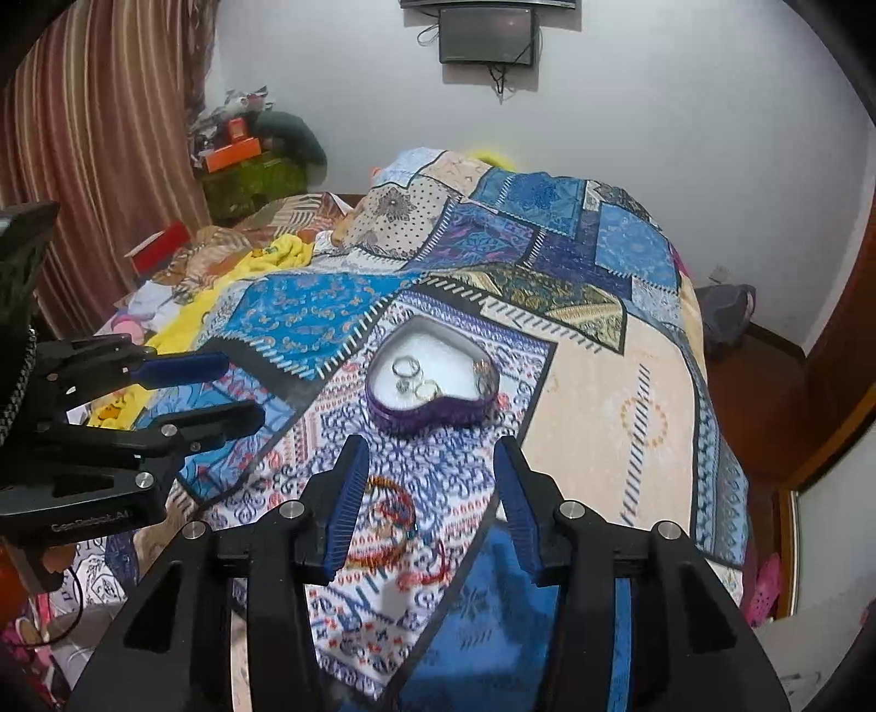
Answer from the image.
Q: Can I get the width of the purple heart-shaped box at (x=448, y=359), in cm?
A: roughly 10.1 cm
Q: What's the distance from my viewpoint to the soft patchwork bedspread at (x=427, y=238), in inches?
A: The soft patchwork bedspread at (x=427, y=238) sits about 25.4 in away.
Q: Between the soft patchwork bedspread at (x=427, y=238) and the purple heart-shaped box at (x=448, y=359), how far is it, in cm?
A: About 44.1 cm apart.
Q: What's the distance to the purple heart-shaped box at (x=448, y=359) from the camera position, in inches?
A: Somewhere near 10.9 in.
